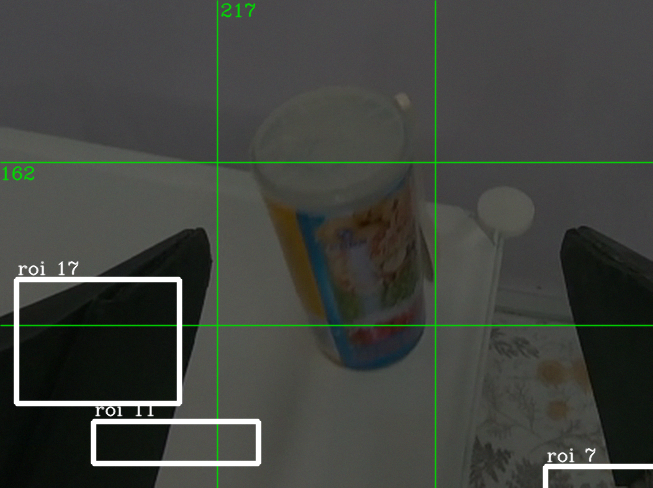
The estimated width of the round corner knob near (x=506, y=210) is 1.4 inches.
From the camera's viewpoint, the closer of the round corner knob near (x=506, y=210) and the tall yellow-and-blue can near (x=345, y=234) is the tall yellow-and-blue can.
